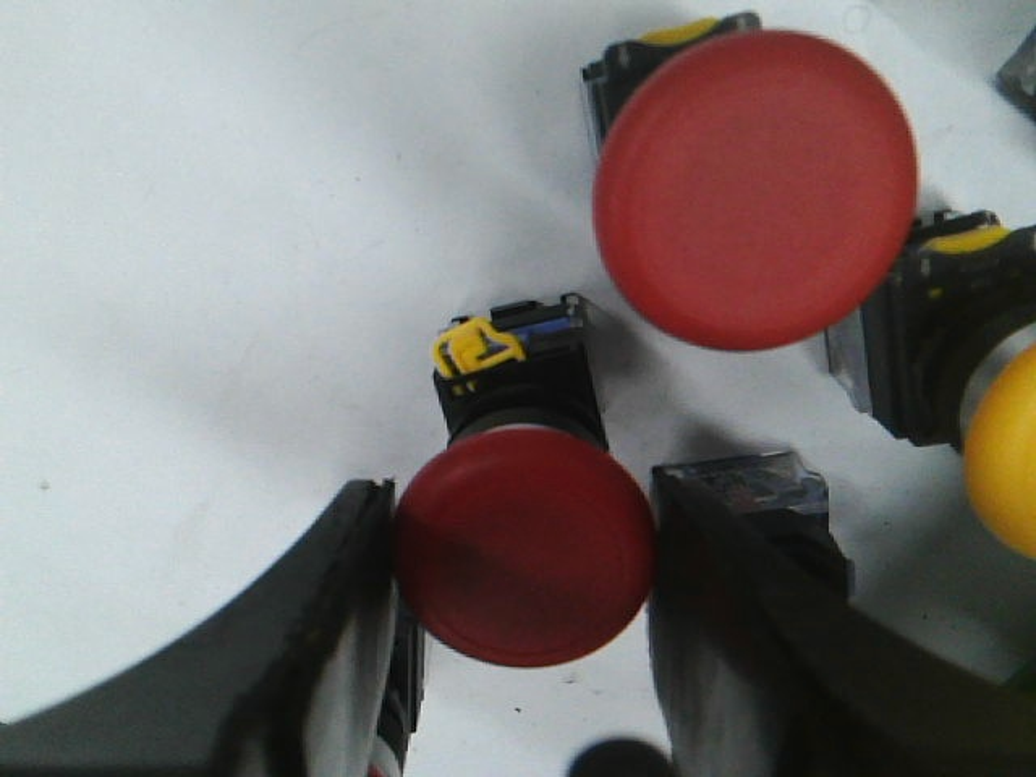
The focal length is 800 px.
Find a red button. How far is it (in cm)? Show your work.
Location: (756, 185)
Edge pixels: (594, 190), (915, 190)
Size in the image = 915 - 594 = 321 px
True size ≈ 3.8 cm
Distance = focal length × true size / size in the image = 800 × 3.8 / 321 = 9.5 cm
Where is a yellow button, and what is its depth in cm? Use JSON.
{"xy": [1001, 436], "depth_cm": 10.6}
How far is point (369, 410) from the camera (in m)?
0.19
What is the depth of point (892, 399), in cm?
14.9
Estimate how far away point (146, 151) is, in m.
0.17
